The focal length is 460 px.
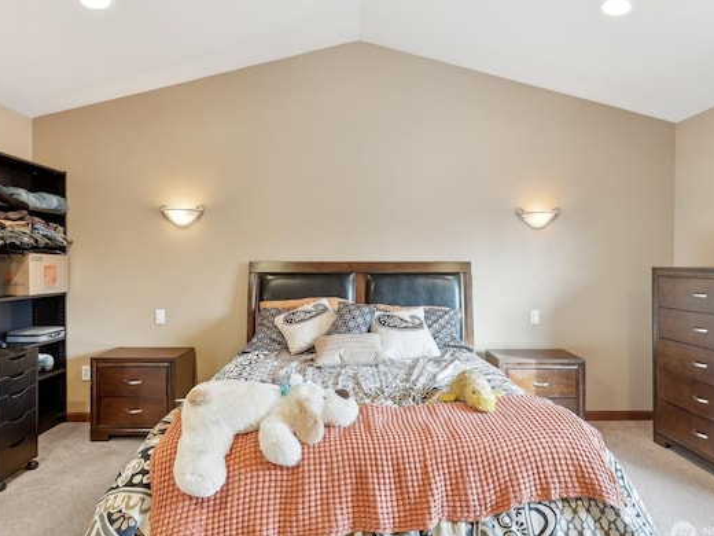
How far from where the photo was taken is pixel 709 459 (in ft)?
9.11

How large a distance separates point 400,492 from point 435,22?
290 cm

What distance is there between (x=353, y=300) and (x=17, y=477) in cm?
236

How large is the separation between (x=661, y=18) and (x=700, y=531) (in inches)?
104

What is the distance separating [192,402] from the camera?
1.63 meters

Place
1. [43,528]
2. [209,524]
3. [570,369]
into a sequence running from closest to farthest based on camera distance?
[209,524], [43,528], [570,369]

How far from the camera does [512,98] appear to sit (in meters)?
3.63

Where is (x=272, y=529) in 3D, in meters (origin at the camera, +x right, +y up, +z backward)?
(-0.25, -0.79, -1.39)

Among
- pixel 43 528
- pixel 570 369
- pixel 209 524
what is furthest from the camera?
pixel 570 369

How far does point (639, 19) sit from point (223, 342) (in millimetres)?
3507

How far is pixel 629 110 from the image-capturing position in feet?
11.9

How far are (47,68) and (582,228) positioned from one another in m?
4.03

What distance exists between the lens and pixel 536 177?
12.0 ft

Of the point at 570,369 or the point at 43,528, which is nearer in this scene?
the point at 43,528

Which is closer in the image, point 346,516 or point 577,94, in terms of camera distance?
point 346,516

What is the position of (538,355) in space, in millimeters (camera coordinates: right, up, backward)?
(1342, -641, -3386)

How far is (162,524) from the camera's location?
138 cm

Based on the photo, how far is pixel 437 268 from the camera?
358 centimetres

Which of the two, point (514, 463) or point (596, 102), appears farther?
point (596, 102)

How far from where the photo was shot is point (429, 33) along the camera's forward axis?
128 inches

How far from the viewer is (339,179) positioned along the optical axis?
11.9 feet

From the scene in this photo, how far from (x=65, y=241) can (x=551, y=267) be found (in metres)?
3.81

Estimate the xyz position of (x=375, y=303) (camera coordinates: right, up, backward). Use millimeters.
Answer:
(142, -265, -3493)
